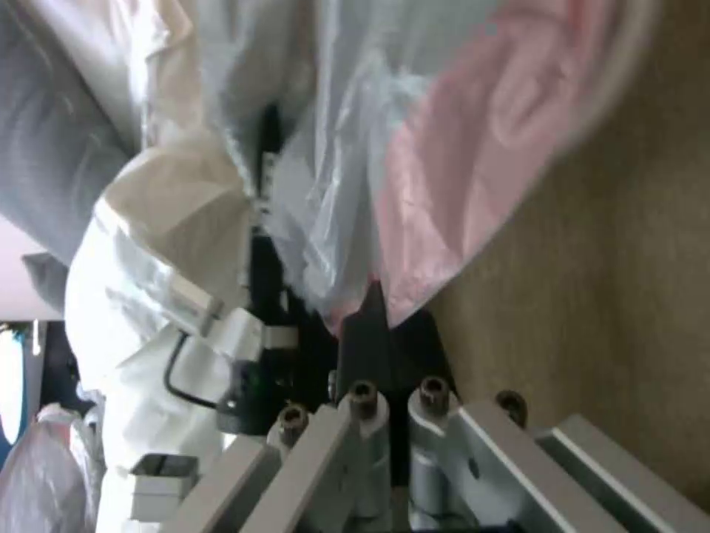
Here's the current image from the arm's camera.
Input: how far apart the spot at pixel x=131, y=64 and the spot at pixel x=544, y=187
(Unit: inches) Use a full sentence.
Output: A straight line from the spot at pixel x=131, y=64 to the spot at pixel x=544, y=187 would be 27.2 in long.
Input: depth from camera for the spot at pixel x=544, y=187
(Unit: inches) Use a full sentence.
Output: In camera coordinates, the spot at pixel x=544, y=187 has a depth of 21.3 in.
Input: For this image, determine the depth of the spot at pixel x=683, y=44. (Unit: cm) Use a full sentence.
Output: Along the camera's viewing axis, the spot at pixel x=683, y=44 is 41.0 cm out.
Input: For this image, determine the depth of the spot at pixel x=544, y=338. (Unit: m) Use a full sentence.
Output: The z-distance from the camera to the spot at pixel x=544, y=338 is 0.534 m.
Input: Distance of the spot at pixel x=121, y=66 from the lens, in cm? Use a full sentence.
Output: From the viewpoint of this photo, the spot at pixel x=121, y=66 is 61.4 cm away.
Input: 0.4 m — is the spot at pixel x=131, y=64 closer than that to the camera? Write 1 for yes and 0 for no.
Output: 0
